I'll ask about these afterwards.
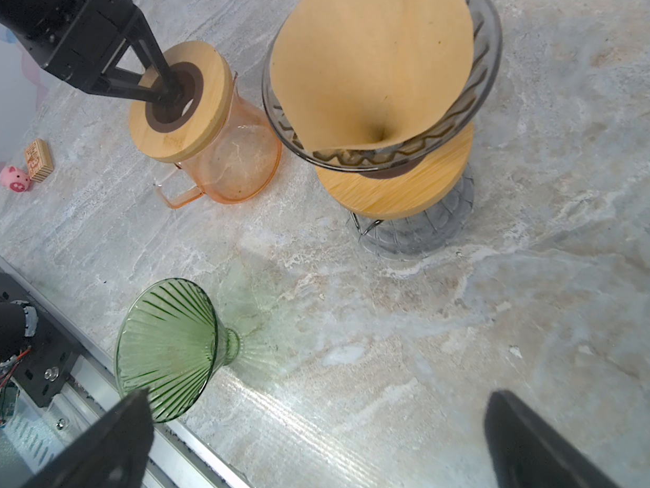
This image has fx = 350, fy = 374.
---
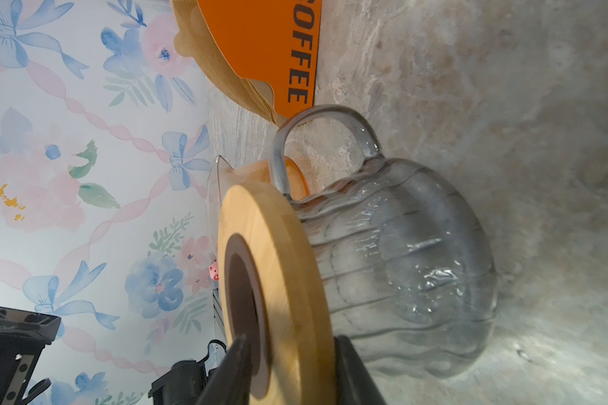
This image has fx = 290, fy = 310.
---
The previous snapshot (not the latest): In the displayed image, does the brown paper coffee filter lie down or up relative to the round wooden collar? Up.
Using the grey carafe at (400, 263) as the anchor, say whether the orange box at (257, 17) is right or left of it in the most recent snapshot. Left.
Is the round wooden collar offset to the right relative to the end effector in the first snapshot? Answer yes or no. Yes.
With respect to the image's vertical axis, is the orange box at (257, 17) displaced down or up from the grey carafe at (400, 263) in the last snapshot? Up.
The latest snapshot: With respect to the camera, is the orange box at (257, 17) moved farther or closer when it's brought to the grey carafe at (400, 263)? Closer.
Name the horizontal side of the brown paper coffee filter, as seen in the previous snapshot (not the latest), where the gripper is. Left.
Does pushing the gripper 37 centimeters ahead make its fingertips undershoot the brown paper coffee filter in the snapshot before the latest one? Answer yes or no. No.
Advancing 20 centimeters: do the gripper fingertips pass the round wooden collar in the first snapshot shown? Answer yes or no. Yes.
